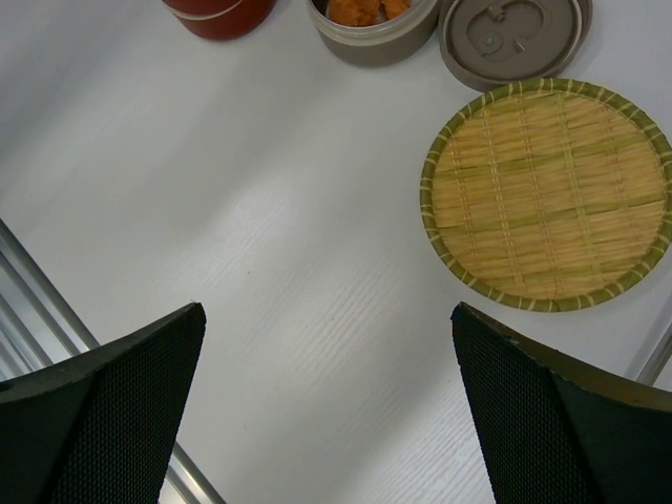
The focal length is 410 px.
The woven plate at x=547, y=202 vs. the gray lid — which is nearer the gripper?

the woven plate

